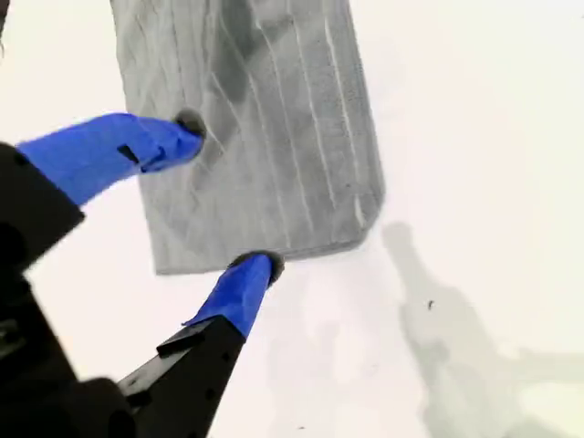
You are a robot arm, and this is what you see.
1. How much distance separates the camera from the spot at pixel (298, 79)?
250 millimetres
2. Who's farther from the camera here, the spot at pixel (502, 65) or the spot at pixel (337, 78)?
the spot at pixel (337, 78)
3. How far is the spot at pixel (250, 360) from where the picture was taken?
288 millimetres
